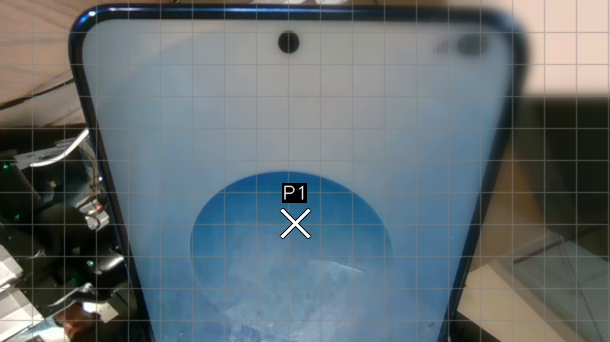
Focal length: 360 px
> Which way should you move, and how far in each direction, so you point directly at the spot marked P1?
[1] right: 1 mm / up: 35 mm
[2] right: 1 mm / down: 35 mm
[1] right: 1 mm / up: 35 mm
